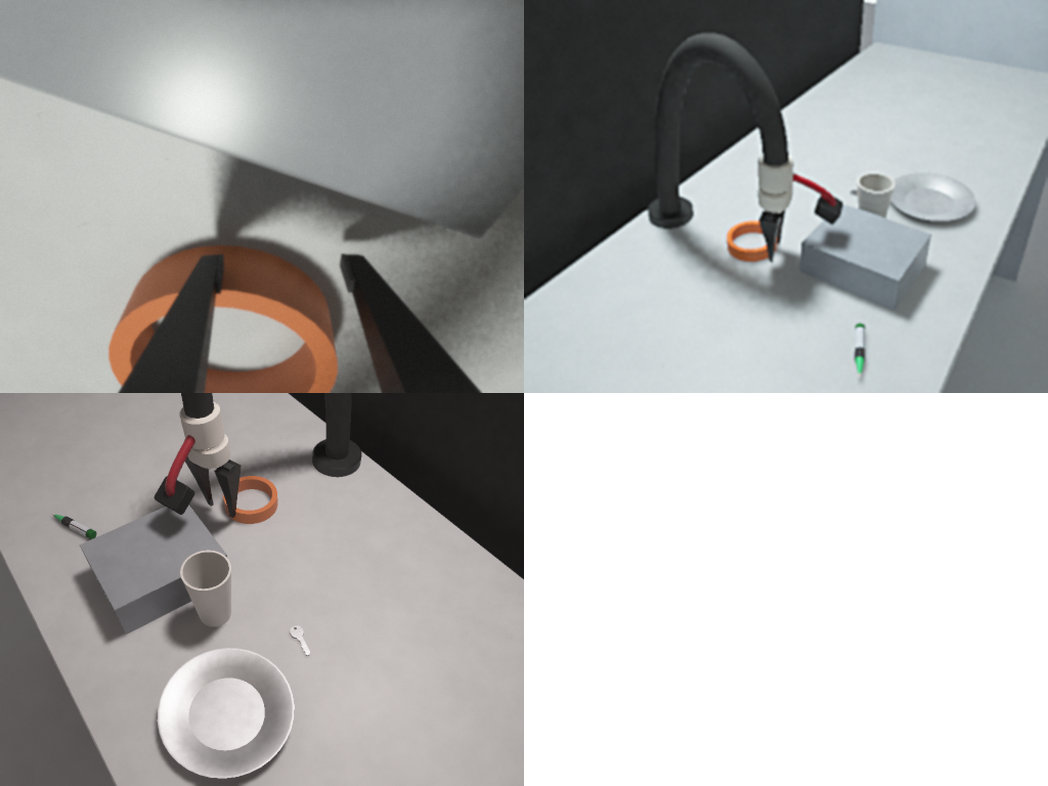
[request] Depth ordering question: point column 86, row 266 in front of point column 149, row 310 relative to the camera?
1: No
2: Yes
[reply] 1
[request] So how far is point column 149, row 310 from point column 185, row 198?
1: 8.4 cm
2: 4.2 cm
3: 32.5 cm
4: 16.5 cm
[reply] 2
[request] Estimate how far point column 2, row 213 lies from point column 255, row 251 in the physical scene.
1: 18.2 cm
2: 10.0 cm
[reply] 2
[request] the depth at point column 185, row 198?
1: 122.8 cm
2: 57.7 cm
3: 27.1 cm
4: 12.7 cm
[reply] 4
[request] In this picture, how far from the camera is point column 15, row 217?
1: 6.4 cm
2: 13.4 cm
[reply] 2
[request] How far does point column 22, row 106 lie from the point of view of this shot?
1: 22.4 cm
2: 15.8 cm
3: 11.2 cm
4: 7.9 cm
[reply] 3
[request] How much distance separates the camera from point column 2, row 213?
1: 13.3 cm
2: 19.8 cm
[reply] 1
